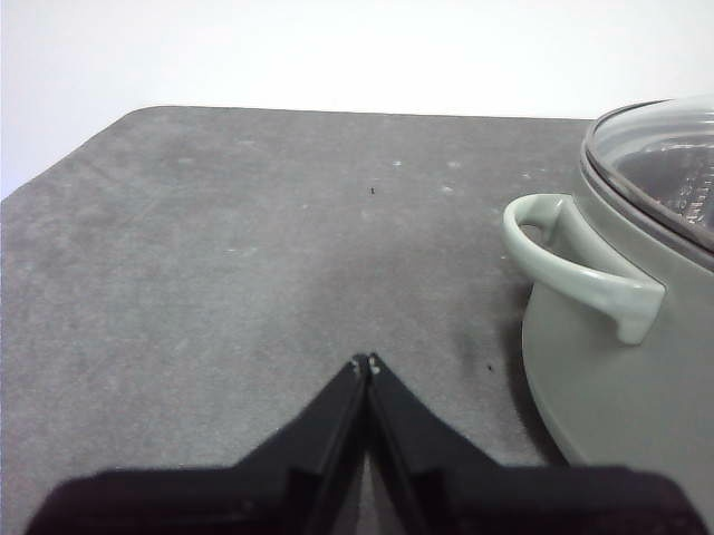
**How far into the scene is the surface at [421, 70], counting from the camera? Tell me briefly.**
The surface at [421, 70] appears at a camera distance of 715 mm.

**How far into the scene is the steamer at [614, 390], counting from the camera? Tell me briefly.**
The steamer at [614, 390] appears at a camera distance of 196 mm.

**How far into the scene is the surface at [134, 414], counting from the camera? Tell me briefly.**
The surface at [134, 414] appears at a camera distance of 269 mm.

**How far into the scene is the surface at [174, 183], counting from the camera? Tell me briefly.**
The surface at [174, 183] appears at a camera distance of 516 mm.

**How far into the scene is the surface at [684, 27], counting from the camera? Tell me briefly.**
The surface at [684, 27] appears at a camera distance of 675 mm.

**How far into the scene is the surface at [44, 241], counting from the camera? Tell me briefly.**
The surface at [44, 241] appears at a camera distance of 414 mm.

